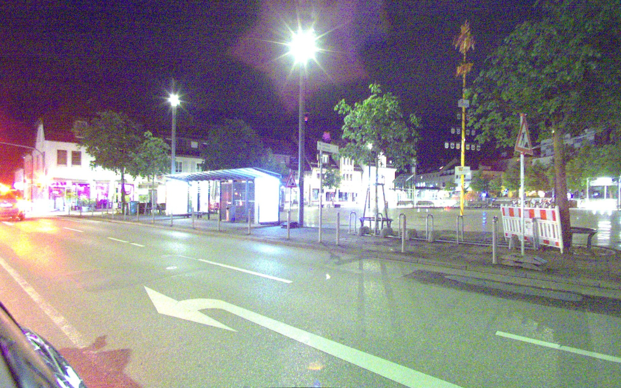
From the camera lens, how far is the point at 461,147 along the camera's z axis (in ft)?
75.7

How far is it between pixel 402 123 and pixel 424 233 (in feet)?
13.2

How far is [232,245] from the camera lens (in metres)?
9.90

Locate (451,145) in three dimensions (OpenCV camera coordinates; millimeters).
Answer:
(10300, -3233, 22782)

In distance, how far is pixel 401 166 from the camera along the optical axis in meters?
13.0

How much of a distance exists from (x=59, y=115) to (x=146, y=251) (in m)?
35.8

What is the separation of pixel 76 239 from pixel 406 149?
1200 centimetres

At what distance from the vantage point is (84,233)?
1308 cm

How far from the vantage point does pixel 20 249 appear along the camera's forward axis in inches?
361

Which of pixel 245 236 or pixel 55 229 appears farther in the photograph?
pixel 55 229

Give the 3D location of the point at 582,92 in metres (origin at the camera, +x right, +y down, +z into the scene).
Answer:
(5.63, -1.98, 6.55)

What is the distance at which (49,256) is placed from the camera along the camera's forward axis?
8.01 m

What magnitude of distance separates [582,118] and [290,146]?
159ft

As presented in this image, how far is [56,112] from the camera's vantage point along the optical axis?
3491cm

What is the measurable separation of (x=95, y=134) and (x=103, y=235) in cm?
1755

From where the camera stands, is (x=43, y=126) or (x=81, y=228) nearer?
(x=81, y=228)

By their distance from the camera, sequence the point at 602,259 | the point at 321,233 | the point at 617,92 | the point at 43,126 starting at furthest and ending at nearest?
the point at 43,126 → the point at 321,233 → the point at 617,92 → the point at 602,259

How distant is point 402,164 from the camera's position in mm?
13036

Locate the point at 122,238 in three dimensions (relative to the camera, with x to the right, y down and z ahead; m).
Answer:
(-6.47, 1.55, 11.40)

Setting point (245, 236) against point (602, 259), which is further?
point (245, 236)

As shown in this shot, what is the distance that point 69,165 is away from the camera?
109 feet

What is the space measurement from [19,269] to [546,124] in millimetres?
12131

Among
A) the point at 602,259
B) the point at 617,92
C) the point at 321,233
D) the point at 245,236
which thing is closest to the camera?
the point at 602,259
